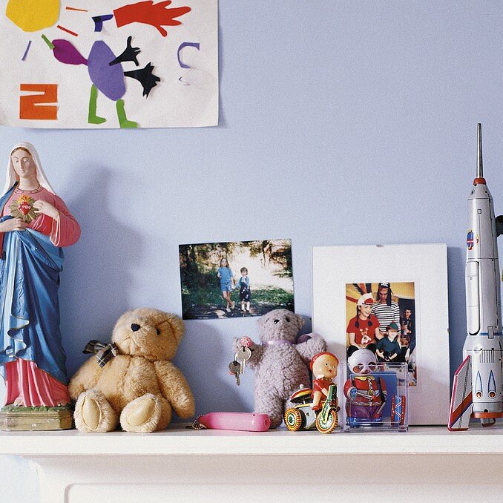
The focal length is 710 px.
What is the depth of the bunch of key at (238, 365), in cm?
119.5
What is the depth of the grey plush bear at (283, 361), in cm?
119.8
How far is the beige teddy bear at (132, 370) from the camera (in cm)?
119.7
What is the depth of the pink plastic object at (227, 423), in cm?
116.4
